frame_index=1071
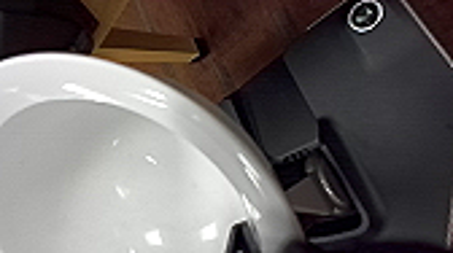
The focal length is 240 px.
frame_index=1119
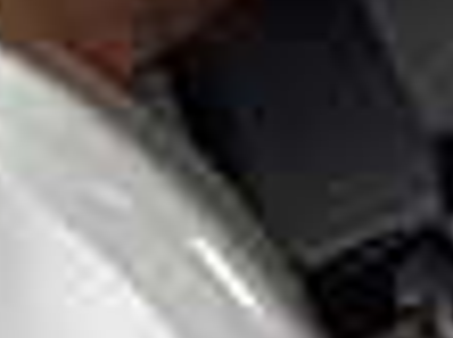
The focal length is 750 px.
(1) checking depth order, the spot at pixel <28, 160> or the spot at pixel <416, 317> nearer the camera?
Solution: the spot at pixel <28, 160>
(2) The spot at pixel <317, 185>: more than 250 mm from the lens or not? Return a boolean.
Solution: true
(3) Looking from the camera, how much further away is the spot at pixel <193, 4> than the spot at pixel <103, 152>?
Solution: 838 mm
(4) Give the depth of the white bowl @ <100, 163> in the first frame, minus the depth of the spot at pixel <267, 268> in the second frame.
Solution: 53 mm
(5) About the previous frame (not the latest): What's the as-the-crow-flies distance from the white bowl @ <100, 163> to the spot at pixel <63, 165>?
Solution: 23 mm
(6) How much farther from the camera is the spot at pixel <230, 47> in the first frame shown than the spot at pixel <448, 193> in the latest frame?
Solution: 478 mm
